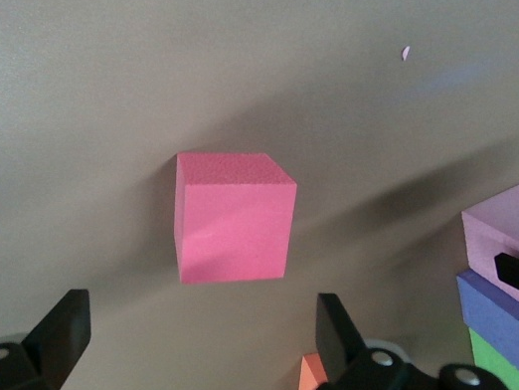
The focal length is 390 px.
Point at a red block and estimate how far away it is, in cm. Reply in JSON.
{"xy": [234, 227], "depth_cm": 20.8}
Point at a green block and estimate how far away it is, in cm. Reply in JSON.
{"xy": [504, 362], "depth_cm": 33.3}
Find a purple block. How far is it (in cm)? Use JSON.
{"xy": [498, 316], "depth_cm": 30.6}
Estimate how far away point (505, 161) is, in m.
0.302
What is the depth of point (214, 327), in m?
0.301
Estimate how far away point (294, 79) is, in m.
0.249
